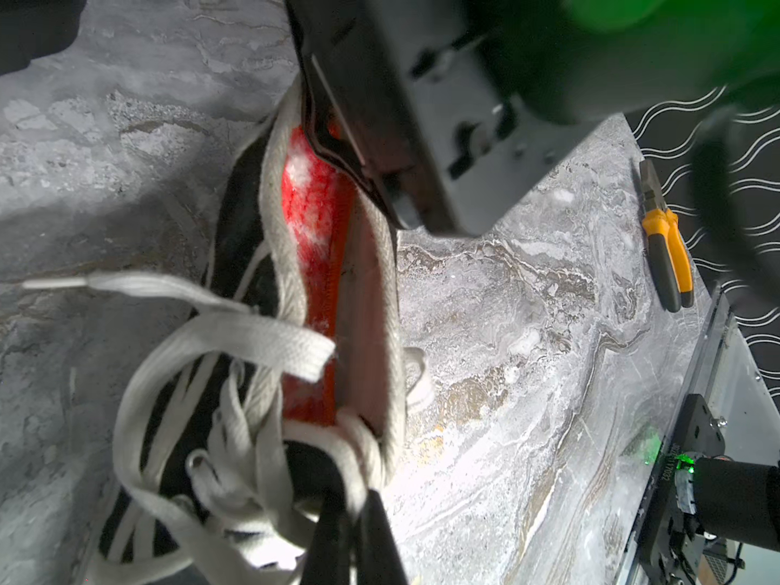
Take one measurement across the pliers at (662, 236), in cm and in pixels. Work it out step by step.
Real span ≈ 16.5 cm
Endpoints: (642, 160), (681, 306)
Span in pixels = sqrt((681 - 642)^2 + (306 - 160)^2) = 151 px
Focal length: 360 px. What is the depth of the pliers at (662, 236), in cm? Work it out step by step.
Distance from the camera = focal length * real span / span in pixels = 360 * 16.5 / 151 = 39.3 cm
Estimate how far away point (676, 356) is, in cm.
40.4
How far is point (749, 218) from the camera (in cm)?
44.6
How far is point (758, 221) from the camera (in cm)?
44.2
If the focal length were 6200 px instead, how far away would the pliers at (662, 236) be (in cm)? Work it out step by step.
Distance from the camera = focal length * real span / span in pixels = 6200 * 16.5 / 151 = 677.5 cm
